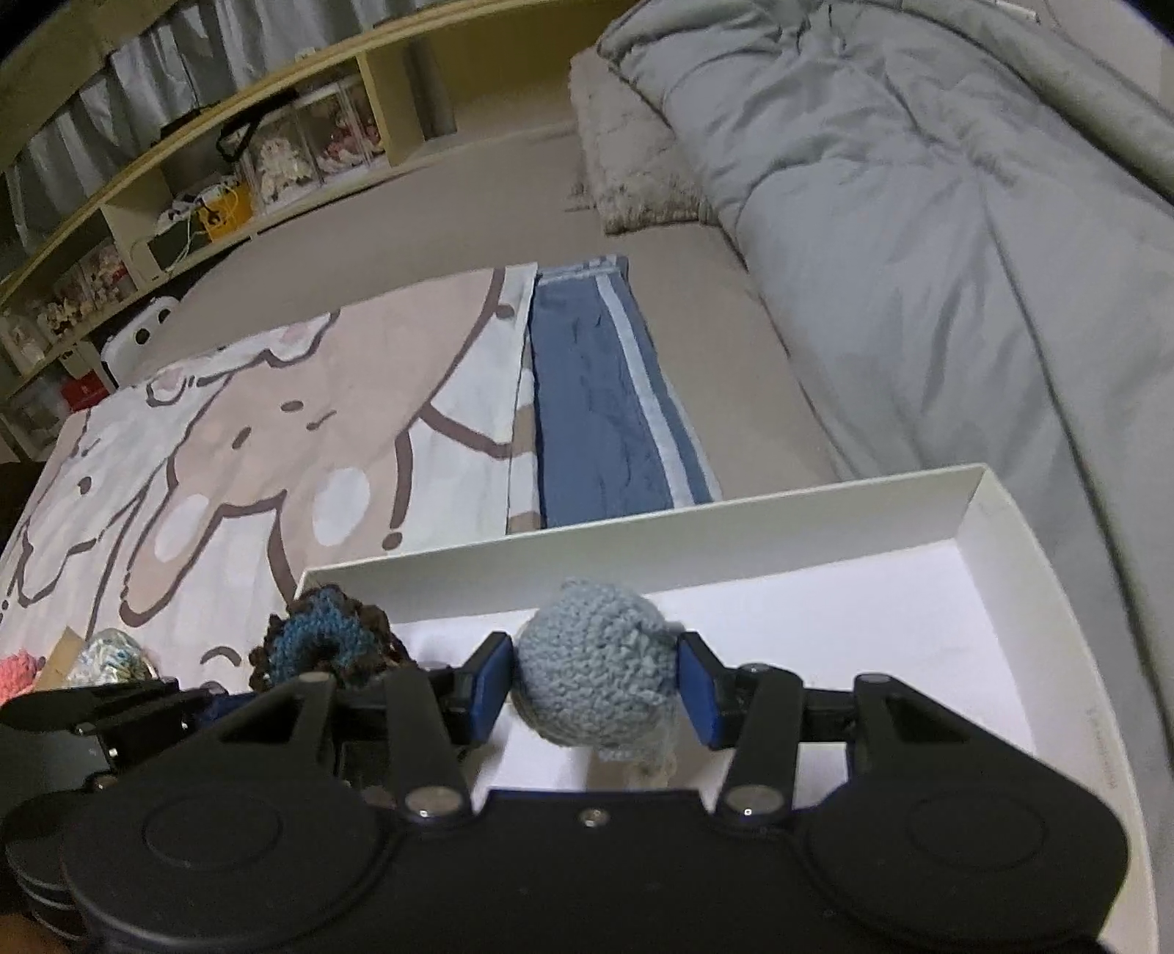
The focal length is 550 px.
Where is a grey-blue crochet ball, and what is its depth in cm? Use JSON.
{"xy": [596, 654], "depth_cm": 11.8}
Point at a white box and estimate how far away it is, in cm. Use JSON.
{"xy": [919, 577], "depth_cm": 22.0}
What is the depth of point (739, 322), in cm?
40.4
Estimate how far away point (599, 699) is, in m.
0.116
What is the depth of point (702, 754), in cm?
18.4
